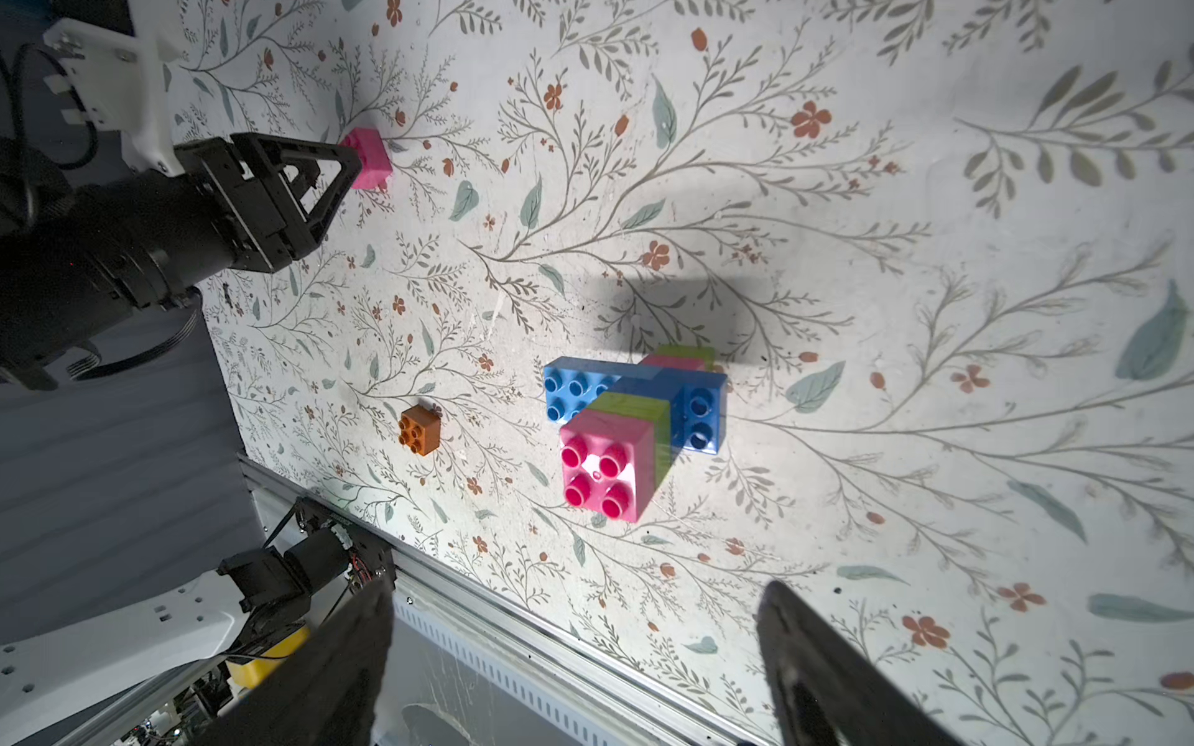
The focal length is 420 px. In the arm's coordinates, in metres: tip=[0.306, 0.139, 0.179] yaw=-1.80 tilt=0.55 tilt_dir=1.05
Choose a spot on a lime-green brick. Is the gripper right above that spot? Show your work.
Lime-green brick: pixel (694, 350)
Going straight down, the gripper lands at: (711, 413)
Gap right in the picture ≈ -0.025 m
Gap up in the picture ≈ 0.011 m
Picture right, in the arm's axes = (cos(yaw), sin(yaw)) = (cos(-1.80), sin(-1.80)) = (-0.227, -0.974)
Picture up, in the arm's axes = (-sin(yaw), cos(yaw)) = (0.974, -0.227)
Move = gap right · picture right + gap up · picture up = -0.025 · (-0.227, -0.974) + 0.011 · (0.974, -0.227) = (0.016, 0.022) m
New position = tip + move = (0.306, 0.139) + (0.016, 0.022) = (0.322, 0.161) m
Length of the move = √(0.016² + 0.022²) = 0.027 m
Lined up (within 0.02 m)? 0.027 ≥ 0.02, so no
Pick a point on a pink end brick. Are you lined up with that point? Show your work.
Pink end brick: pixel (607, 454)
Going straight down, the gripper lands at: (711, 413)
Gap right in the picture ≈ -0.021 m
Gap up in the picture ≈ 0.004 m
Picture right, in the arm's axes = (cos(yaw), sin(yaw)) = (cos(-1.80), sin(-1.80)) = (-0.227, -0.974)
Picture up, in the arm's axes = (-sin(yaw), cos(yaw)) = (0.974, -0.227)
Move = gap right · picture right + gap up · picture up = -0.021 · (-0.227, -0.974) + 0.004 · (0.974, -0.227) = (0.009, 0.020) m
New position = tip + move = (0.306, 0.139) + (0.009, 0.020) = (0.315, 0.159) m
Length of the move = √(0.009² + 0.020²) = 0.022 m
Lined up (within 0.02 m)? 0.022 ≥ 0.02, so no
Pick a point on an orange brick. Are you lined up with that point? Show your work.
Orange brick: pixel (420, 421)
Going straight down, the gripper lands at: (711, 413)
Gap right in the picture ≈ -0.263 m
Gap up in the picture ≈ -0.086 m
Picture right, in the arm's axes = (cos(yaw), sin(yaw)) = (cos(-1.80), sin(-1.80)) = (-0.227, -0.974)
Picture up, in the arm's axes = (-sin(yaw), cos(yaw)) = (0.974, -0.227)
Move = gap right · picture right + gap up · picture up = -0.263 · (-0.227, -0.974) + (-0.086) · (0.974, -0.227) = (-0.024, 0.276) m
New position = tip + move = (0.306, 0.139) + (-0.024, 0.276) = (0.282, 0.415) m
Length of the move = √((-0.024)² + 0.276²) = 0.277 m
Lined up (within 0.02 m)? 0.277 ≥ 0.02, so no
